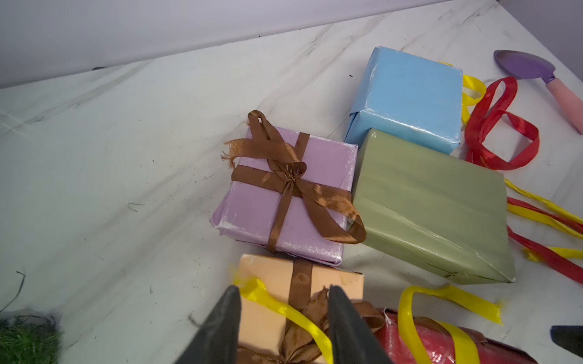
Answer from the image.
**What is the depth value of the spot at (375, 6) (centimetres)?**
about 51 cm

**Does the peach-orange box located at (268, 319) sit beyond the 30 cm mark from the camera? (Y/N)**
N

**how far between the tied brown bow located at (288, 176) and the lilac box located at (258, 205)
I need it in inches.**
about 2 in

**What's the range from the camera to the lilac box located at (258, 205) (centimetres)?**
about 23 cm

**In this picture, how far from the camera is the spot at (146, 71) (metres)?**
about 0.40 m

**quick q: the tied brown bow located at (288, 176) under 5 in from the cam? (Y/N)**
N

